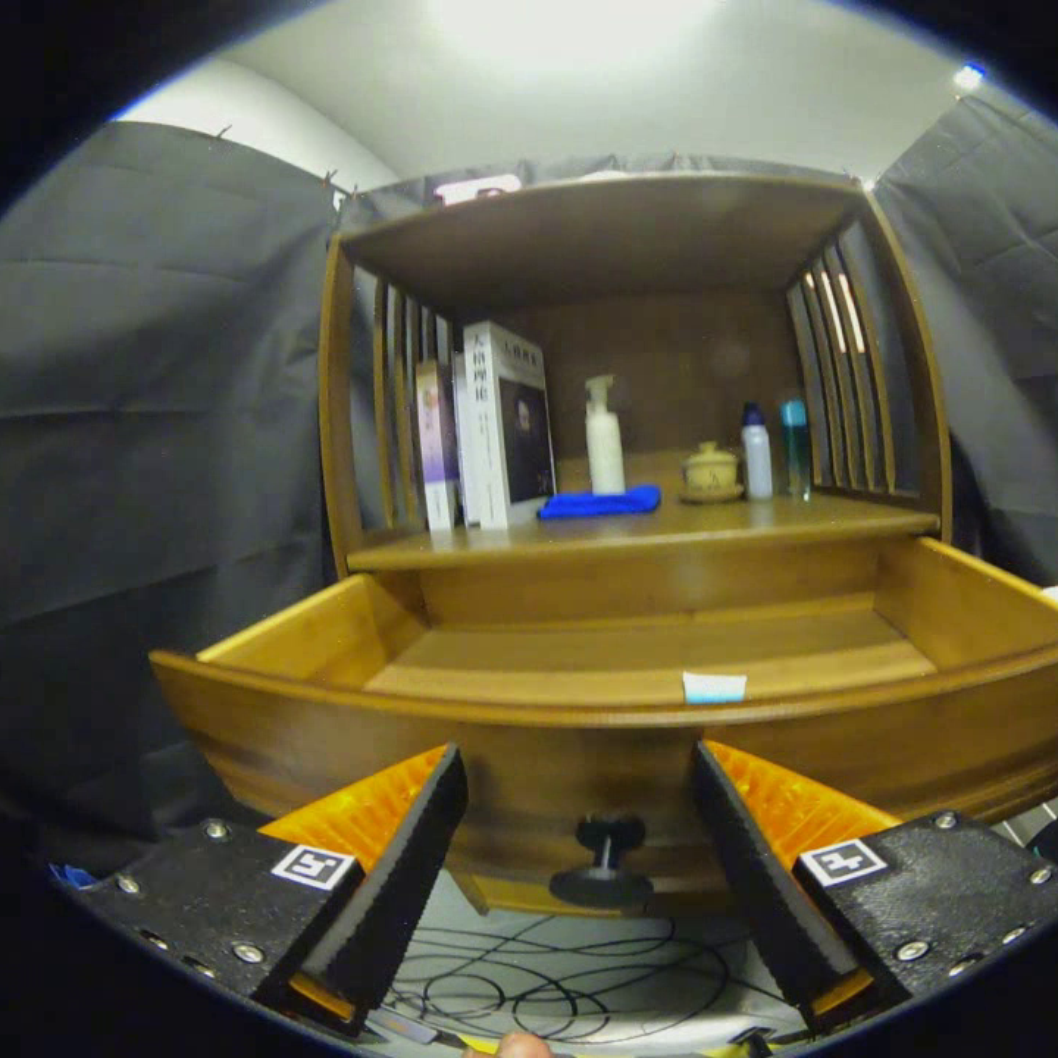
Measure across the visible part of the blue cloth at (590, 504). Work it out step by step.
True size: about 14.8 cm
Opposite edges: (537, 511), (660, 497)
Apparent size = sqrt((660 - 537)^2 + (511 - 497)^2) = 124 px
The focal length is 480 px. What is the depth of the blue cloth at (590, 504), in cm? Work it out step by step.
Depth = focal length * true size / apparent size = 480 * 14.8 / 124 = 57.3 cm
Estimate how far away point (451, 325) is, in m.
0.664
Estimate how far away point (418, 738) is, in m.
0.157
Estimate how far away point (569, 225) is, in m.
0.397
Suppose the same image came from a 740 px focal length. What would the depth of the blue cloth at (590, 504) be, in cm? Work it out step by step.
Depth = focal length * true size / apparent size = 740 * 14.8 / 124 = 88.3 cm
